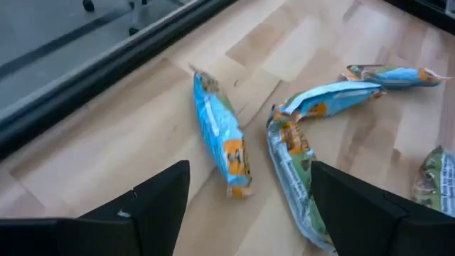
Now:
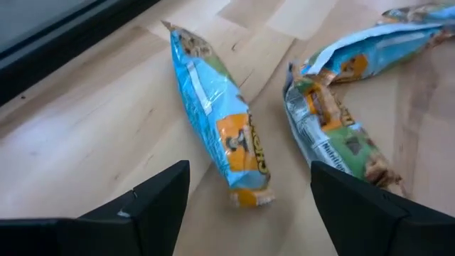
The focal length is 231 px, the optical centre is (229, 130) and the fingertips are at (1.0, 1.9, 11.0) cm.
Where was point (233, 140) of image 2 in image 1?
[232, 156]
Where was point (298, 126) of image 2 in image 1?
[274, 149]
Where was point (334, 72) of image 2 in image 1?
[302, 113]
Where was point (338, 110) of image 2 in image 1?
[300, 141]
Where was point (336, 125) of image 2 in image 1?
[297, 151]
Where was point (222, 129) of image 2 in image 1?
[226, 148]
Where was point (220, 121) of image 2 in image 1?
[224, 143]
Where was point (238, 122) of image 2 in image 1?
[235, 144]
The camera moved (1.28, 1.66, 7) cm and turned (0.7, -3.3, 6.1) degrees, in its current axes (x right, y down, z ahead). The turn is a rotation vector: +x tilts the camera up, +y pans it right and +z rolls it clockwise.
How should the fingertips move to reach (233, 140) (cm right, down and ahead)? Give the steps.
Same point in image 1: (232, 156)
Lens distortion: small
Without the rotation = (232, 156) rotated by (-0.7, 3.3, -6.1) degrees = (248, 158)
Shift in y = 158 - 140 = 18 px
Pixels from centre = 158 - 130 = 28 px
Depth = (focal length · move down - pixels from centre · move ahead) / shift = (231 · 1.66 - 28 · 7) / 18 = (383.46 - 196) / 18 = 187.46 / 18 = 10.4 cm
Right of the camera = (x - centre x) · depth / focal length = (233 - 229) · 10.4 / 231 = 0.2 cm
Down from the camera = (y - centre y) · depth / focal length = (140 - 130) · 10.4 / 231 = 0.5 cm
From the fingertips = (right, down, depth) - fingertips = (0.2, 0.5, 10.4) - (1.0, 1.9, 11.0) = (-0.8, -1.4, -0.6) cm
Would the fingertips close on that exact spot? maybe
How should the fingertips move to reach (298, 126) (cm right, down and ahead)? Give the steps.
Same point in image 1: (274, 149)
Lens distortion: small
Without the rotation = (274, 149) rotated by (-0.7, 3.3, -6.1) degrees = (290, 146)
Shift in y = 146 - 126 = 20 px
Pixels from centre = 146 - 130 = 16 px
Depth = (focal length · move down - pixels from centre · move ahead) / shift = (231 · 1.66 - 16 · 7) / 20 = (383.46 - 112) / 20 = 271.46 / 20 = 13.6 cm
Right of the camera = (x - centre x) · depth / focal length = (298 - 229) · 13.6 / 231 = 4.1 cm
Down from the camera = (y - centre y) · depth / focal length = (126 - 130) · 13.6 / 231 = -0.2 cm
From the fingertips = (right, down, depth) - fingertips = (4.1, -0.2, 13.6) - (1.0, 1.9, 11.0) = (3.1, -2.1, 2.6) cm
Would the fingertips close on that exact spot? no
